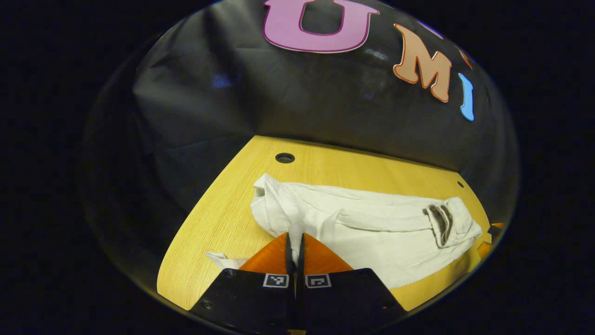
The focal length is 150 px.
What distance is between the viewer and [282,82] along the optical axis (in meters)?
0.34

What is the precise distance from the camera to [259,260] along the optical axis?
0.285ft

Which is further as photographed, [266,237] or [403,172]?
[403,172]

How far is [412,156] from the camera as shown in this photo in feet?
1.59

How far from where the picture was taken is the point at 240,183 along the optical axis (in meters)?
0.32

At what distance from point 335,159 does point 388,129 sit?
23.5 cm

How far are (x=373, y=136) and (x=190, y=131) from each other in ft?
2.05

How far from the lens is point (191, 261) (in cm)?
14.7

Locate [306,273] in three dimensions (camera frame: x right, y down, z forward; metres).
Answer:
(0.006, 0.075, 0.075)

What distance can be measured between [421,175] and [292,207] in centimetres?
51.7

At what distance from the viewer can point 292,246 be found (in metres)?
0.12

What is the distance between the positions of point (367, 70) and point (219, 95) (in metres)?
0.44

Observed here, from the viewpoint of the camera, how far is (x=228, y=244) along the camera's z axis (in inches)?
7.57

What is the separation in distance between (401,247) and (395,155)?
1.422 ft

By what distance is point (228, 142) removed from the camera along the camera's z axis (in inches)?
18.73

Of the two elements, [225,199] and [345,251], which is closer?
[345,251]

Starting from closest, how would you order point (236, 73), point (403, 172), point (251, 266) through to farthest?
point (251, 266) < point (236, 73) < point (403, 172)

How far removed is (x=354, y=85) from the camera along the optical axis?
33.4 centimetres

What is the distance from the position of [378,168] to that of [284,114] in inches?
13.77

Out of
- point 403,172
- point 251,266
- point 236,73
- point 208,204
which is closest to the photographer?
point 251,266

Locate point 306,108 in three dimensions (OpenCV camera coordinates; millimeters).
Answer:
(28, -210, 406)

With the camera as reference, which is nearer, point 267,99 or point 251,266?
point 251,266

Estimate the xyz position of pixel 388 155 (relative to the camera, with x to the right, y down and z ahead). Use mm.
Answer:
(358, -70, 500)
